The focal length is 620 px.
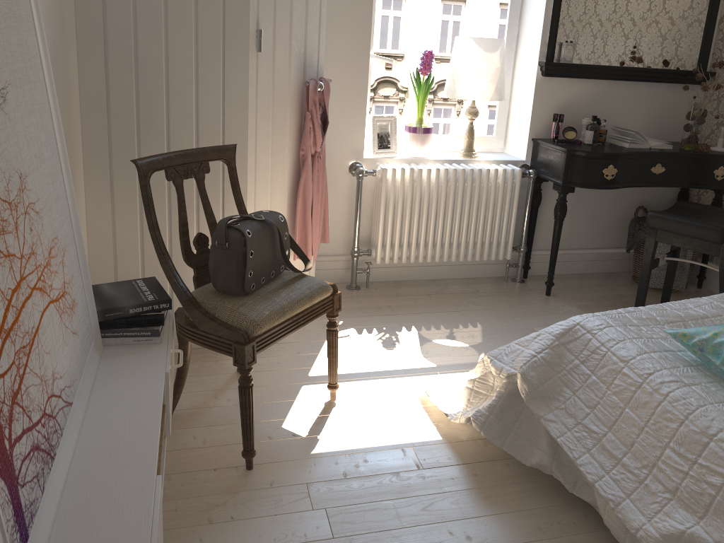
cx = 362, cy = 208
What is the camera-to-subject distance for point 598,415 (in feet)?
5.63

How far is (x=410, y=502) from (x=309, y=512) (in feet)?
0.97

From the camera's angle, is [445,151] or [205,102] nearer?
[205,102]

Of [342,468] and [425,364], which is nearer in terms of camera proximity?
[342,468]

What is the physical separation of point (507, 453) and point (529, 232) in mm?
1744

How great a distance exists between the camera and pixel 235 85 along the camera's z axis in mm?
2398

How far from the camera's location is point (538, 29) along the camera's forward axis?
3.39 metres

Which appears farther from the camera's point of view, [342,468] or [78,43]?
[78,43]

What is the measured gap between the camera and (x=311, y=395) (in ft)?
7.63

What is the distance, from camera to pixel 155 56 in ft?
7.55

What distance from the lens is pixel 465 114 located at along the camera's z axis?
3.47 metres

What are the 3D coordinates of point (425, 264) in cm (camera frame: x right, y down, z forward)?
(36, 32, 354)

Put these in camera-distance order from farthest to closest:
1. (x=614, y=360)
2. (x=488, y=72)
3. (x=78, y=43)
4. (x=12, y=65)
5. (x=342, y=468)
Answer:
(x=488, y=72), (x=78, y=43), (x=342, y=468), (x=614, y=360), (x=12, y=65)

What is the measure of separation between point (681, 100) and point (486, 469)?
2702 mm

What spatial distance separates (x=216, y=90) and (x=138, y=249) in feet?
2.30

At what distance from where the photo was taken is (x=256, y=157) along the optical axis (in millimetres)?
2530

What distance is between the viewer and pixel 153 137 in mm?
2375

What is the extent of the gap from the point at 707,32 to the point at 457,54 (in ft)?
4.99

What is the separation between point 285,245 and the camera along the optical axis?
2.15 m

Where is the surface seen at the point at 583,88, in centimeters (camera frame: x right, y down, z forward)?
(124, -68, 350)

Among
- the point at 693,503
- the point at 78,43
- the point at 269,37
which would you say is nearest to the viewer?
the point at 693,503

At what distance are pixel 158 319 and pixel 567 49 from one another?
2615 mm

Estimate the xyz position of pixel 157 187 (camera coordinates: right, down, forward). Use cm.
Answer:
(-80, -8, 243)
